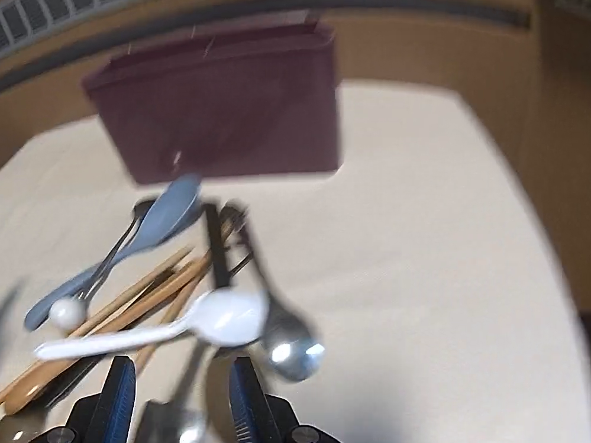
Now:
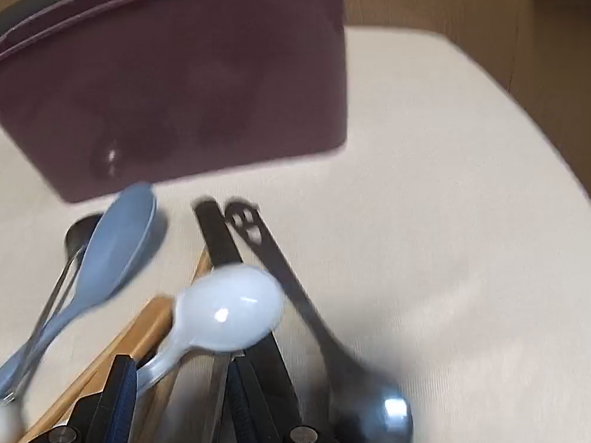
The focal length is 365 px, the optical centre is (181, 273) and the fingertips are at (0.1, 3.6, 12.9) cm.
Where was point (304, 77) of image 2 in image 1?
[305, 121]
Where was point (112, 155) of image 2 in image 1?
[177, 159]
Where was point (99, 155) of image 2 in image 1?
[166, 158]
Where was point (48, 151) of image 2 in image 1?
[131, 148]
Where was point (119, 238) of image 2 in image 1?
[169, 212]
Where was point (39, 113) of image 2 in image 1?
[128, 122]
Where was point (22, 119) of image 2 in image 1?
[117, 124]
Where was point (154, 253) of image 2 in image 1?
[192, 222]
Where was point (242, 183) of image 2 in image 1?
[256, 188]
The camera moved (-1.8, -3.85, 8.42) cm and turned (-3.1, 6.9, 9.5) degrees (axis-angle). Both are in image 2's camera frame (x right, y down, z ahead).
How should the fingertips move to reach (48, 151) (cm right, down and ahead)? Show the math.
Same point in image 1: (131, 148)
Lens distortion: significant, but it mostly cancels in the depth
With the camera's turn undone = (131, 148) rotated by (3.1, -6.9, -9.5) degrees = (61, 136)
Shift in y = 136 - 151 = -15 px
Pixels from centre = 136 - 273 = -137 px
Depth = (focal length * move down - pixels from centre * move ahead) / shift = (365 * (-3.85) - (-137) * 8.42) / (-15) = (-1405.25 - (-1153.54)) / (-15) = -251.71 / (-15) = 16.8 cm
Right of the camera: about -6.7 cm
Down from the camera: about -6.1 cm
From the fingertips = (right, down, depth) - fingertips = (-6.7, -6.1, 16.8) - (0.1, 3.6, 12.9) = (-6.8, -9.7, 3.9) cm
Between the fingers? no
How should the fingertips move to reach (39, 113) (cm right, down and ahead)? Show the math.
Same point in image 1: (128, 122)
Lens distortion: too large to triangulate
Depth by eye: about 15.8 cm
Right of the camera: about -7.0 cm
Down from the camera: about -7.9 cm
From the fingertips = (right, down, depth) - fingertips = (-7.0, -7.9, 15.8) - (0.1, 3.6, 12.9) = (-7.1, -11.5, 2.9) cm
Between the fingers? no
